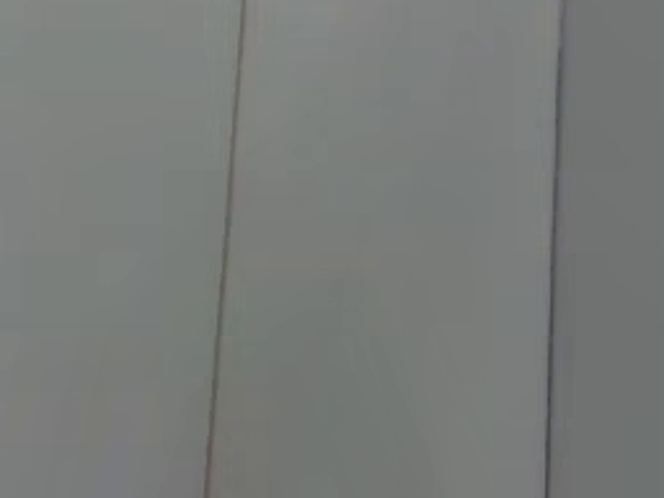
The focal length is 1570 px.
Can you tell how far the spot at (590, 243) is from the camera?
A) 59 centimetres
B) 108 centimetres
B)
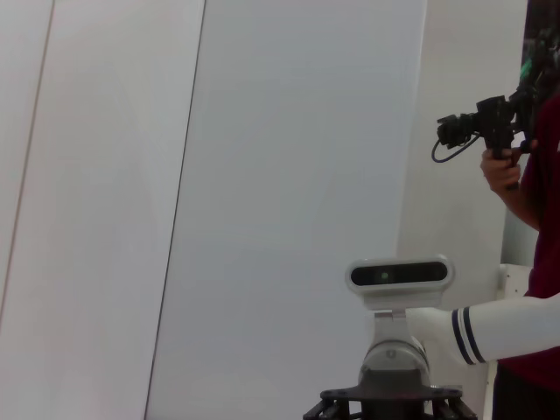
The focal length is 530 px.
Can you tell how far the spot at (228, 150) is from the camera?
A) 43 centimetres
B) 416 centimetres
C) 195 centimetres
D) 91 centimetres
D)
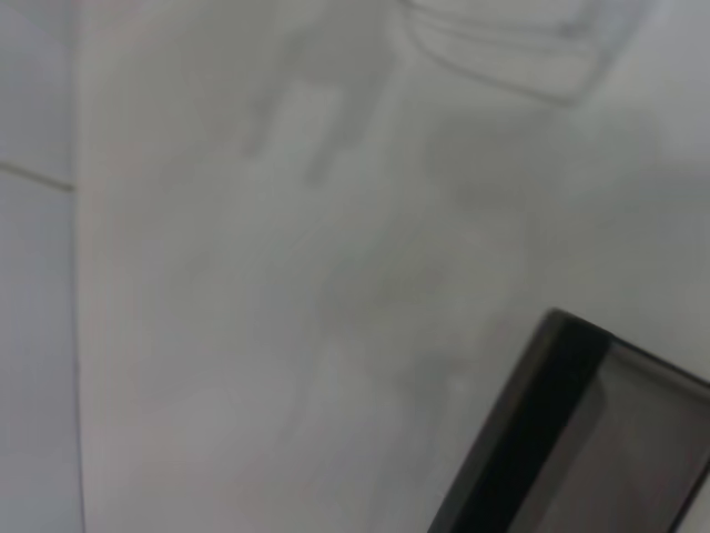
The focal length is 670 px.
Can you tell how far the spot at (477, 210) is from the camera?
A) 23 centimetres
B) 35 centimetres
B)
